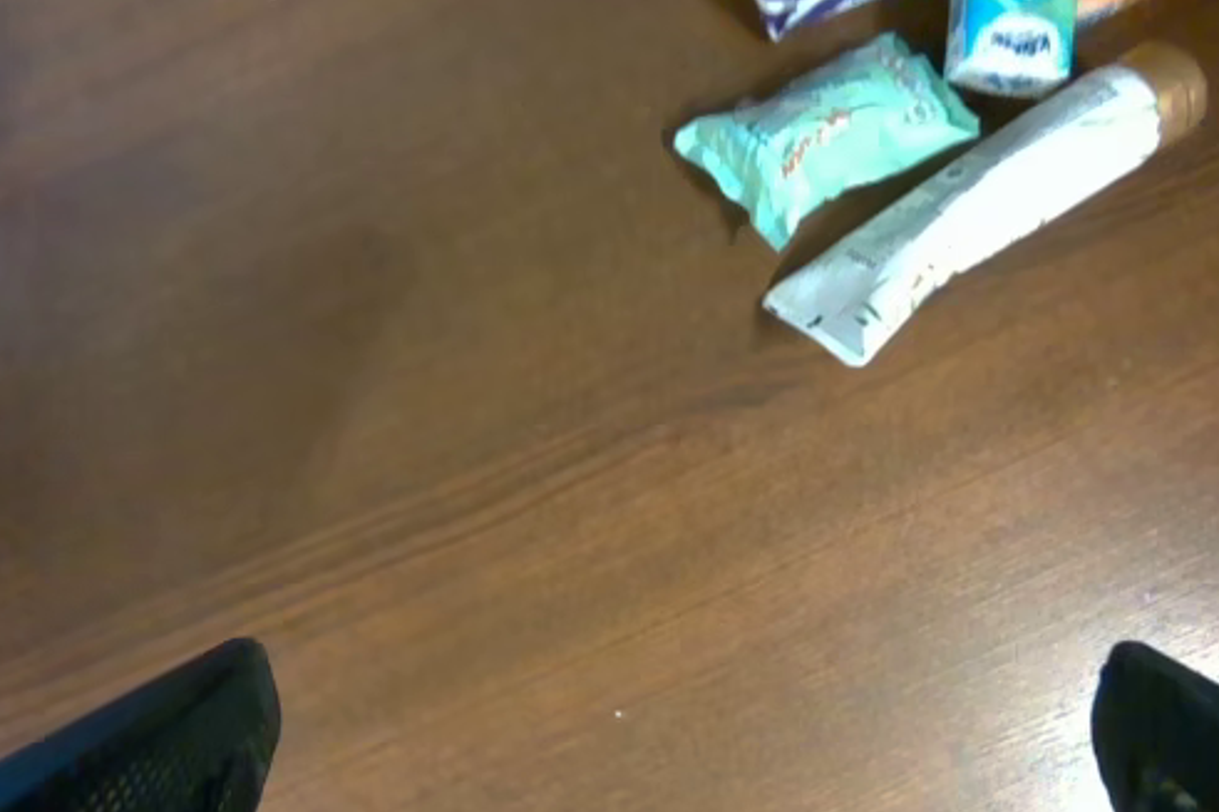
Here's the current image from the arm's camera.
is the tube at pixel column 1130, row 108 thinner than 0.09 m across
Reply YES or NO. YES.
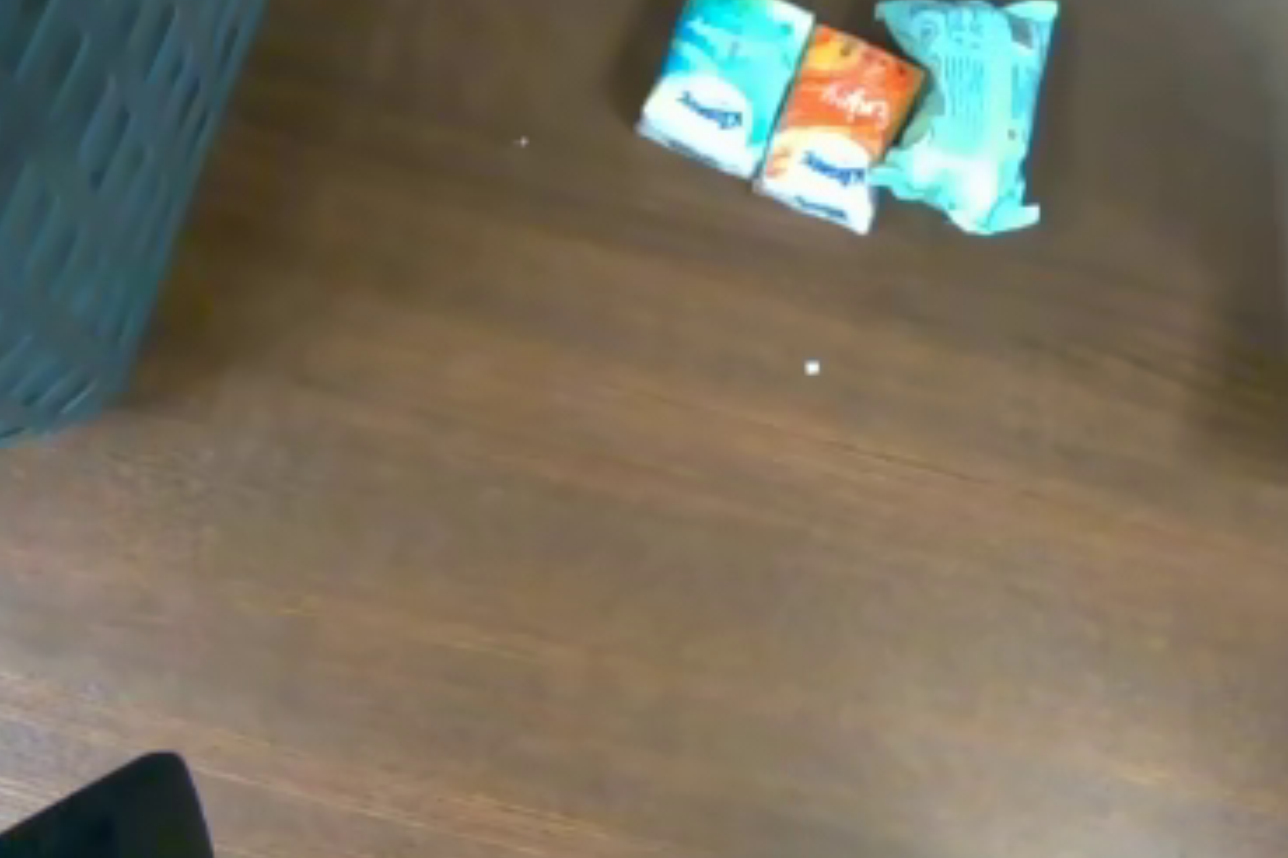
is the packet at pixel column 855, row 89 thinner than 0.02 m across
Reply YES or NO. NO.
